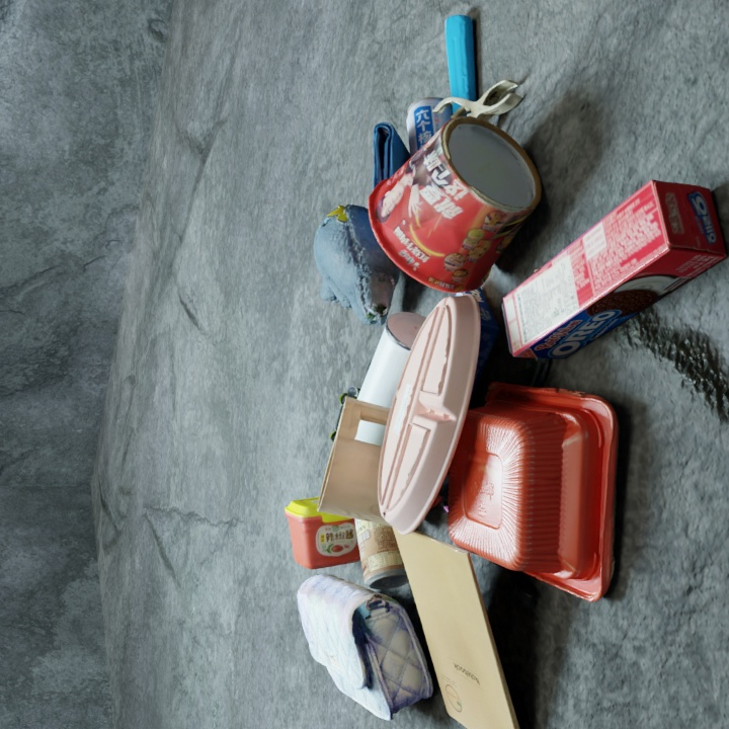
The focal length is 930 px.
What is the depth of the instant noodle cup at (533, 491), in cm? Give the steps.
Edges: (560, 388), (561, 590)
Real span across the line of sight ≈ 16.8 cm
Span in pixels = √((561 - 560)² + (590 - 388)²) = 202 px
Distance = focal length × real span / span in pixels = 930 × 16.8 / 202 = 77.3 cm
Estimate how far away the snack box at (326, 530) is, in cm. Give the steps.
Edges: (314, 497), (326, 567)
Real span across the line of sight ≈ 8.9 cm
Span in pixels = √((326 - 314)² + (567 - 497)²) = 71 px
Distance = focal length × real span / span in pixels = 930 × 8.9 / 71 = 116.6 cm
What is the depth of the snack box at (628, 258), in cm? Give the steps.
Edges: (506, 333), (715, 203)
Real span across the line of sight ≈ 18.8 cm
Span in pixels = √((715 - 506)² + (333 - 203)²) = 246 px
Distance = focal length × real span / span in pixels = 930 × 18.8 / 246 = 71.1 cm
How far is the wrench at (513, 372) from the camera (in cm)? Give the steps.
Edges: (551, 361), (438, 505)
Real span across the line of sight ≈ 17.7 cm
Span in pixels = √((551 - 438)² + (505 - 361)²) = 183 px
Distance = focal length × real span / span in pixels = 930 × 17.7 / 183 = 90.0 cm
